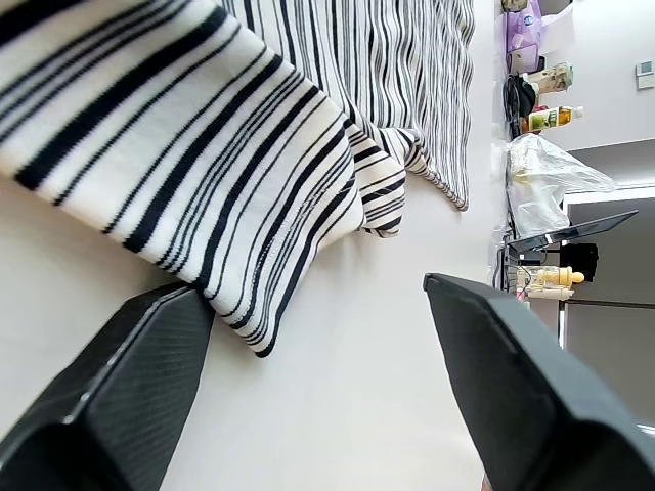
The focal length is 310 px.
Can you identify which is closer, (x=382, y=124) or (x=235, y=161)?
(x=235, y=161)

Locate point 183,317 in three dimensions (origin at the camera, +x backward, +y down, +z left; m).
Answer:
(-0.074, 0.013, 0.034)

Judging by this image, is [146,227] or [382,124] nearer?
[146,227]

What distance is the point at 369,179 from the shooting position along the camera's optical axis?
138 mm

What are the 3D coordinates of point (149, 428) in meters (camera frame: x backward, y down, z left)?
(-0.063, 0.033, 0.036)

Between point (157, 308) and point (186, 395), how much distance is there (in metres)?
0.025

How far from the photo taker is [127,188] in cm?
6.5

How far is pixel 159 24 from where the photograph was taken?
0.216 ft

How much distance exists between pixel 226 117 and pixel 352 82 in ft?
0.295

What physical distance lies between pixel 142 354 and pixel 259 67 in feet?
0.251

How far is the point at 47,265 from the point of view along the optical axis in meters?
0.064

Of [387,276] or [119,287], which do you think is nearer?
[119,287]

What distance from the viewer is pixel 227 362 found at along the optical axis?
0.318ft

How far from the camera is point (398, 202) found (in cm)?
14.8

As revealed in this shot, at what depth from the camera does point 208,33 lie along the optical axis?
72mm

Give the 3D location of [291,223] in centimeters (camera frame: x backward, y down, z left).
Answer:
(-10.2, -1.3, 1.1)

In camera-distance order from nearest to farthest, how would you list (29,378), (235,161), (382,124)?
(29,378), (235,161), (382,124)

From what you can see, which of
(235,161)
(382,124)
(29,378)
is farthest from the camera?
(382,124)

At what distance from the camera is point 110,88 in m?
0.063

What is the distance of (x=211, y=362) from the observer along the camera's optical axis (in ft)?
0.302

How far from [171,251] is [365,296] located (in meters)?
0.120

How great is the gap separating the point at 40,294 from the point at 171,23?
6.3cm

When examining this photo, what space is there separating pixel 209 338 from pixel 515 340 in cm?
7.6
